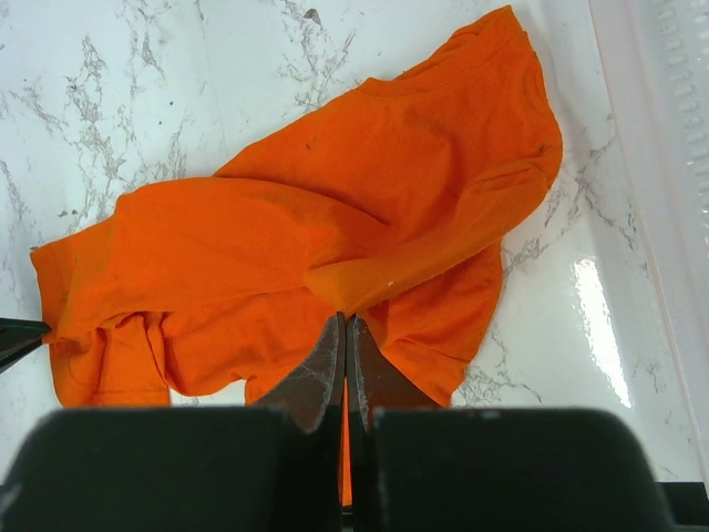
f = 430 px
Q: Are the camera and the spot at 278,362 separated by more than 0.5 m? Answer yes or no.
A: No
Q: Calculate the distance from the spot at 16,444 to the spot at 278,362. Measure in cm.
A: The segment joining the spot at 16,444 and the spot at 278,362 has a length of 42.7 cm.
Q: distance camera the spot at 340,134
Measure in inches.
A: The camera sees the spot at 340,134 at a depth of 13.0 in.
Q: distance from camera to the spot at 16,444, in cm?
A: Measured from the camera, the spot at 16,444 is 54.3 cm away.
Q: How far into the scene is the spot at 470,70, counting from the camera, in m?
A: Looking through the camera, the spot at 470,70 is about 0.283 m away.
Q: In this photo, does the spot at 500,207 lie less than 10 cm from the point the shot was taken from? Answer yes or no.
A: No
